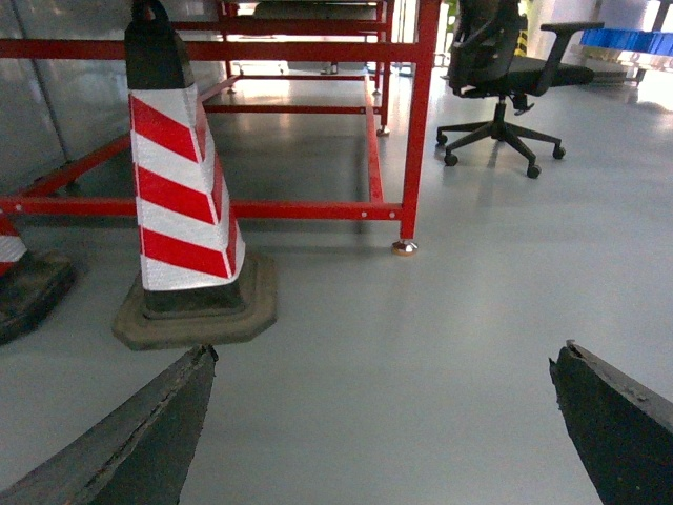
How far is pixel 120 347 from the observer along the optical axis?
0.927m

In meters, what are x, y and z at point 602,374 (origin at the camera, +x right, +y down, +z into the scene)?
(0.052, 0.022, 0.084)

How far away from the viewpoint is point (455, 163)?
6.483ft

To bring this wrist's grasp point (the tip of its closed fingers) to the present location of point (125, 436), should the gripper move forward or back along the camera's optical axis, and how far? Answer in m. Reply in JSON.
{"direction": "back", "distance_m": 0.030}

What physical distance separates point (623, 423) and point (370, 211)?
3.785 feet

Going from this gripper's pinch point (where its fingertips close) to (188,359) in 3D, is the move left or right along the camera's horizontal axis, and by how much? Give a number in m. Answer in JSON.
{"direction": "left", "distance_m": 0.043}

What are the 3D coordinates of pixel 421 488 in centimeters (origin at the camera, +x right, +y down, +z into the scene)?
(12.6, 36.4, 67.3)

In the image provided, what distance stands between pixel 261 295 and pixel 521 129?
1.646m

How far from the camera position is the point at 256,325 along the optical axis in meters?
0.958

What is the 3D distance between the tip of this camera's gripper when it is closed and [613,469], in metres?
0.051

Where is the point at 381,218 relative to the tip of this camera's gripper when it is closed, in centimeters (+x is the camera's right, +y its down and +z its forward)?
(10.3, -15.0, 112.6)

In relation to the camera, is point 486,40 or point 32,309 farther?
point 486,40

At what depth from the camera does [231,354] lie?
0.910 m

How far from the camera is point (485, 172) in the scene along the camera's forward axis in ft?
6.294

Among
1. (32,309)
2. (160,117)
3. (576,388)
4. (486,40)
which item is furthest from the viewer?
(486,40)

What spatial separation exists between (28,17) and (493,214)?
1.777 metres

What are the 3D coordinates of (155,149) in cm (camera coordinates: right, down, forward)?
(-36.5, -21.8, 81.8)

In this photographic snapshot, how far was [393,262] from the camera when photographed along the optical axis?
48.42 inches

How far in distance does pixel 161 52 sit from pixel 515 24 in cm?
145.4

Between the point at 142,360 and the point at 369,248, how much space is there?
69.5cm

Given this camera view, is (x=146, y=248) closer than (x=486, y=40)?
Yes

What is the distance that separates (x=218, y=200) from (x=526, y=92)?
4.805ft

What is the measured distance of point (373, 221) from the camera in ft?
4.786

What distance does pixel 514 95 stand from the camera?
1.934 meters

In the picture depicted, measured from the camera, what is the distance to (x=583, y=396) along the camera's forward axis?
0.286ft

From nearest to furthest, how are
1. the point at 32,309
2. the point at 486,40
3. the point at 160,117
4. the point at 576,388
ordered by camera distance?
1. the point at 576,388
2. the point at 160,117
3. the point at 32,309
4. the point at 486,40

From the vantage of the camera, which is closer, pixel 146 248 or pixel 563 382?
pixel 563 382
